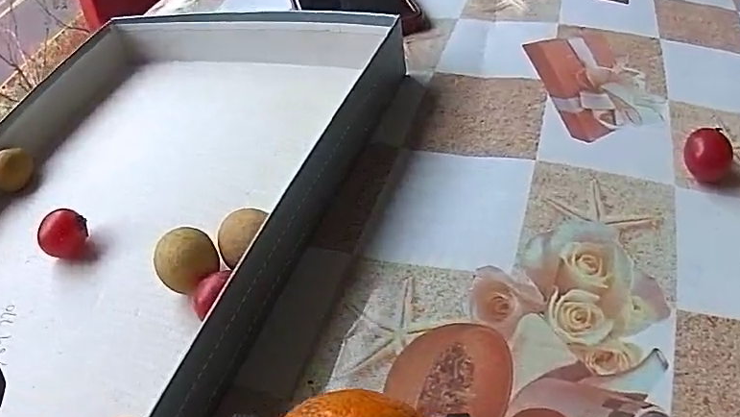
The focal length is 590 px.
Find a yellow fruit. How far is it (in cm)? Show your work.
Pixel: (183, 255)
Endpoints: (160, 278), (208, 236)
Size in the image = √((208 - 160)² + (278 - 236)²) = 64 px
True size ≈ 2.4 cm
Distance from the camera = focal length · true size / size in the image = 590 · 2.4 / 64 = 22.1 cm
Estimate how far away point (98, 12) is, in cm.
83.7
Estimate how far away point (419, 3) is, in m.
0.359
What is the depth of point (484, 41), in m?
0.314
